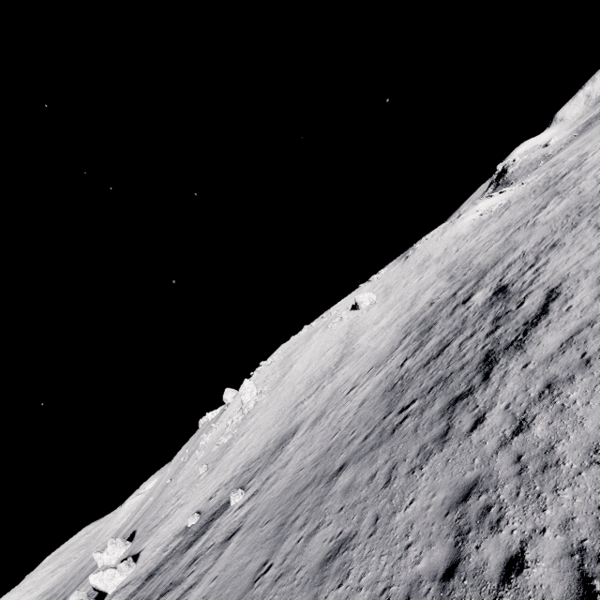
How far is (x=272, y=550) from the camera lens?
1120 cm

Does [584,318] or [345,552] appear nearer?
[345,552]

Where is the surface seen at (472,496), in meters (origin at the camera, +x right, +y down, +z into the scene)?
(3.75, 4.26, 6.51)

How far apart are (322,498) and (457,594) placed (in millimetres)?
7472

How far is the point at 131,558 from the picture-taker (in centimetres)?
2694

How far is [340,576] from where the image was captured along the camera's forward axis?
294 inches

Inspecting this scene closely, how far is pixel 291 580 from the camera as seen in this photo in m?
8.80

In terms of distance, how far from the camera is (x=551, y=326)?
32.1 ft

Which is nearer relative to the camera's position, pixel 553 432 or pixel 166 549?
pixel 553 432

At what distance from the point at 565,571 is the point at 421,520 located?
10.5 ft

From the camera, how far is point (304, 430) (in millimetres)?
23016

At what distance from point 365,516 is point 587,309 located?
9.11 metres

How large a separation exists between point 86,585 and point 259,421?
27.2m

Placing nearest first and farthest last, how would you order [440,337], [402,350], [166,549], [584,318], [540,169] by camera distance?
[584,318] < [440,337] < [402,350] < [166,549] < [540,169]

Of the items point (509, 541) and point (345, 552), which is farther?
point (345, 552)

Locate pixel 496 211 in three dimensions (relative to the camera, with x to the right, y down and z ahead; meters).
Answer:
(27.25, -12.29, 41.62)

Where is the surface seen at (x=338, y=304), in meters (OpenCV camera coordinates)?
(7.86, 0.85, 60.62)

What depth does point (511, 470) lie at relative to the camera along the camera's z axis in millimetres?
6340

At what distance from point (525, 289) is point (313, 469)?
13424 millimetres

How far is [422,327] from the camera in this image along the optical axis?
73.3 feet

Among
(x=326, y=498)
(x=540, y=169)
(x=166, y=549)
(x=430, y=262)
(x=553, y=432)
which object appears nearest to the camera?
(x=553, y=432)

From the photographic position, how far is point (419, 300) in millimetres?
31047

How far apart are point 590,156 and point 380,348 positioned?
30412 mm
